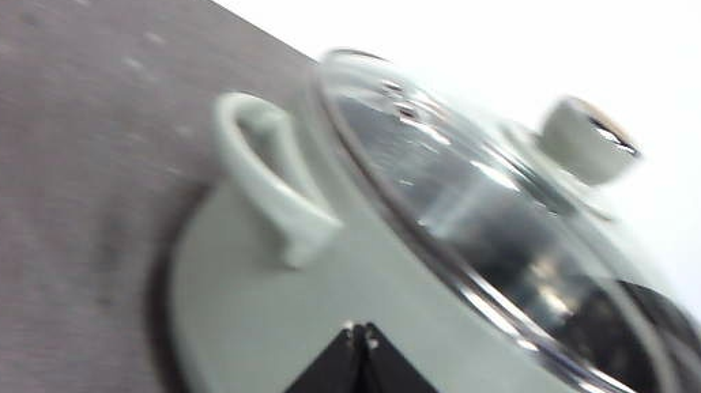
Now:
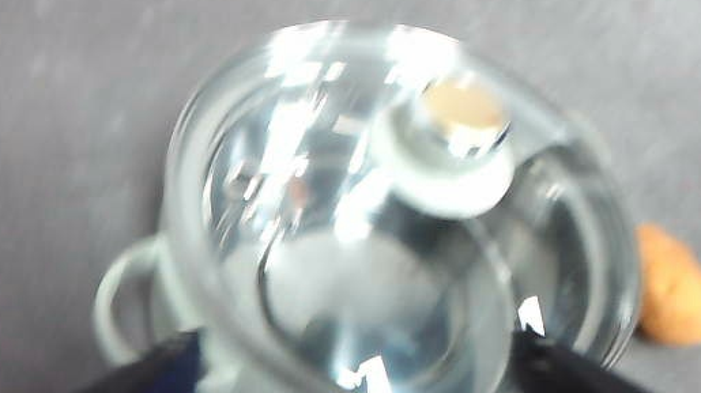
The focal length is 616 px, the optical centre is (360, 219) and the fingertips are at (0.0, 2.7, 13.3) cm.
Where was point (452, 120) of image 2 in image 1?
[603, 119]
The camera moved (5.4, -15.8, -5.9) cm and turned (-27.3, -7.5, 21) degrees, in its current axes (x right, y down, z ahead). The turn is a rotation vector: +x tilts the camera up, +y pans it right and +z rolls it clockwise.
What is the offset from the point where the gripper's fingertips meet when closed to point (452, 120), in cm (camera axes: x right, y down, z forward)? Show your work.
Same point in image 1: (603, 119)
Lens distortion: small
Without the rotation = (603, 119) rotated by (27.3, 7.5, -21) degrees = (649, -394)
Shift in y = -394 - 120 = -514 px
Pixels from centre = -394 - 219 = -613 px
Depth = (focal length × move down - pixels from centre × move ahead) / shift = (616 × (-15.8) - (-613) × (-5.9)) / (-514) = (-9732.8 - 3616.7) / (-514) = -13349.5 / (-514) = 26.0 cm
Right of the camera = (x - centre x) × depth / focal length = (452 - 360) × 26.0 / 616 = 3.9 cm
Down from the camera = (y - centre y) × depth / focal length = (120 - 219) × 26.0 / 616 = -4.2 cm
From the fingertips = (right, down, depth) - fingertips = (3.9, -4.2, 26.0) - (0.0, 2.7, 13.3) = (3.9, -6.9, 12.7) cm
Would the fingertips close on that exact spot? no
